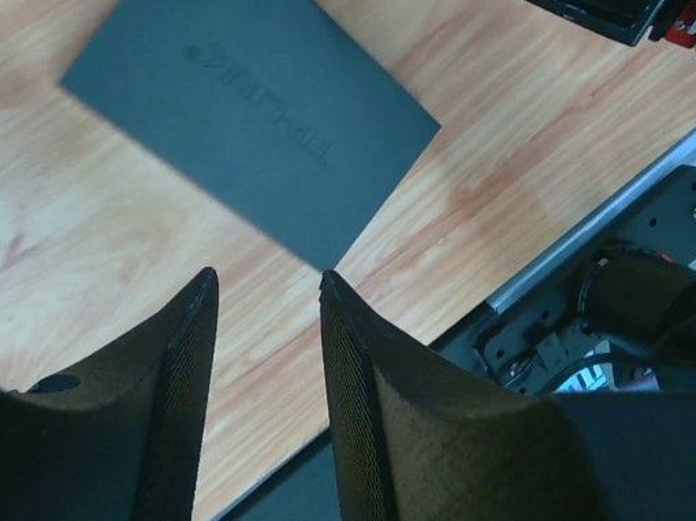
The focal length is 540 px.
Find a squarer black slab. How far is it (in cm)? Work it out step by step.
Location: (215, 63)
Edge pixels: (194, 179), (321, 10)
Span in pixels = √((321 - 194)² + (179 - 10)²) = 211 px
True span ≈ 9.6 cm
Distance from the camera = focal length × true span / span in pixels = 540 × 9.6 / 211 = 24.6 cm
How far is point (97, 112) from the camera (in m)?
0.22
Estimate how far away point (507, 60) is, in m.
0.30
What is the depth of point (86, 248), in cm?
26.1
